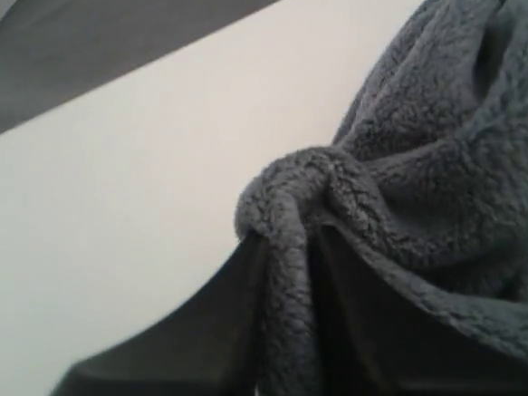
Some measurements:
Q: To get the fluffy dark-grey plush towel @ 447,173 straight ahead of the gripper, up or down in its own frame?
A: Move the gripper up.
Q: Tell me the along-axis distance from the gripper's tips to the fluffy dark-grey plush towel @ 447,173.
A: Still 0.3 inches.
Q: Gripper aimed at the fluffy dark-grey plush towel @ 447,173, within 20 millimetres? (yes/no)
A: No
